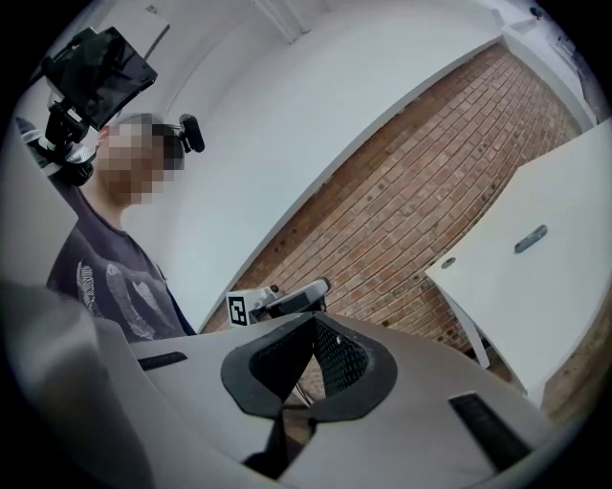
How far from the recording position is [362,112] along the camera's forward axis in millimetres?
545

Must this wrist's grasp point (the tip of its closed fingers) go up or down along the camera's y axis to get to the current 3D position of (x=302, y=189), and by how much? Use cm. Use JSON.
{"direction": "up", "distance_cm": 32.1}

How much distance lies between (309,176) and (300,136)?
0.258m

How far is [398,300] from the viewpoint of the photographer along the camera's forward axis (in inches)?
26.04

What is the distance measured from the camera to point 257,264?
3.403 feet

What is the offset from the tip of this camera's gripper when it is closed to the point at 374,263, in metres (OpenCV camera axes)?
(0.328, 0.051, 0.601)

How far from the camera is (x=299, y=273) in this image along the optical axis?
35.08 inches

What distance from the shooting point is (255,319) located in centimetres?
20.9

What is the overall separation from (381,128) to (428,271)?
0.773 metres

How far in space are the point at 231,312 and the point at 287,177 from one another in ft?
2.281

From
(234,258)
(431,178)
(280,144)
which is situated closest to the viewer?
(431,178)

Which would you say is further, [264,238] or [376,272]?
[264,238]

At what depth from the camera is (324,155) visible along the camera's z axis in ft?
2.109

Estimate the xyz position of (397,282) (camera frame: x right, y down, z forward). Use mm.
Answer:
(434, 200, 663)

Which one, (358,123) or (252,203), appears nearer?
(358,123)

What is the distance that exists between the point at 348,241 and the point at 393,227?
0.783 ft

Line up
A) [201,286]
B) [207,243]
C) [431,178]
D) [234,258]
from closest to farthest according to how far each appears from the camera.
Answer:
[431,178] → [234,258] → [207,243] → [201,286]

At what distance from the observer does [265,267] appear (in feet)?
3.303

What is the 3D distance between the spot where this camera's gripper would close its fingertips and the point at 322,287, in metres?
0.106

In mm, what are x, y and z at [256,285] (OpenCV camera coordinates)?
(-426, 327, 1058)

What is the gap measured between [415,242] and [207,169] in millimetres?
1682

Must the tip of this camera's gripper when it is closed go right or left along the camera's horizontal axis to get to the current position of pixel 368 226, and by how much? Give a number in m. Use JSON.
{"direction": "right", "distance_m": 0.297}

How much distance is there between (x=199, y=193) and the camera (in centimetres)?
114.2

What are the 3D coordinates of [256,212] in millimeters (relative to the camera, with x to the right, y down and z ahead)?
(-332, -184, 833)

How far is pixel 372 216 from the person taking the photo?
0.699 meters

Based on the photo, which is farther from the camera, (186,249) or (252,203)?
(186,249)

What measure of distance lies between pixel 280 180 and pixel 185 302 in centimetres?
208.4
